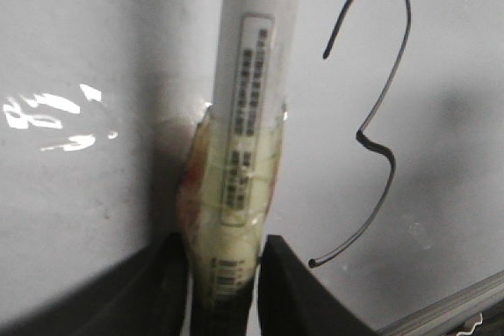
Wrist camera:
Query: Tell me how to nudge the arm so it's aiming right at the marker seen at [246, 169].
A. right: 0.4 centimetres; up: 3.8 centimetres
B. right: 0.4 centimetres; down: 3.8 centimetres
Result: A
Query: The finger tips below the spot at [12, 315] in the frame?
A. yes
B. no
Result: B
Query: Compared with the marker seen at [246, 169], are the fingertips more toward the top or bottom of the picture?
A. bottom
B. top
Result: A
